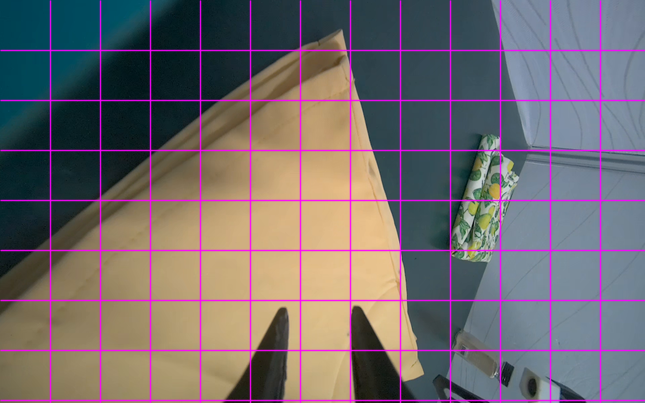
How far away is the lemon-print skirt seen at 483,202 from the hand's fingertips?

35.4 cm

